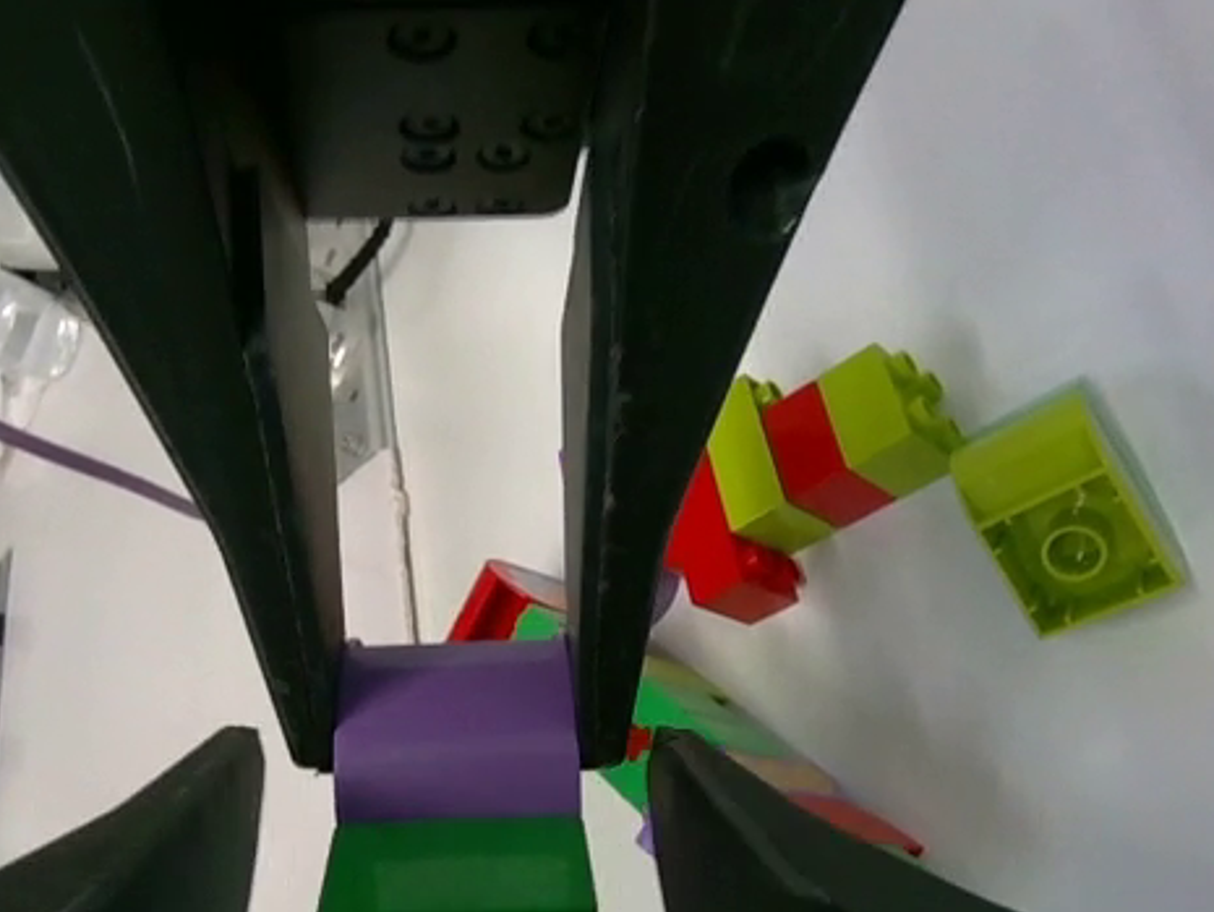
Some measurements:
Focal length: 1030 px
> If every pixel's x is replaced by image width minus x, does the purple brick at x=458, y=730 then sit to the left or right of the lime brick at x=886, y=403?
right
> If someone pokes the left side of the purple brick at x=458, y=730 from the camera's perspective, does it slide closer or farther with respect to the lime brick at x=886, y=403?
closer
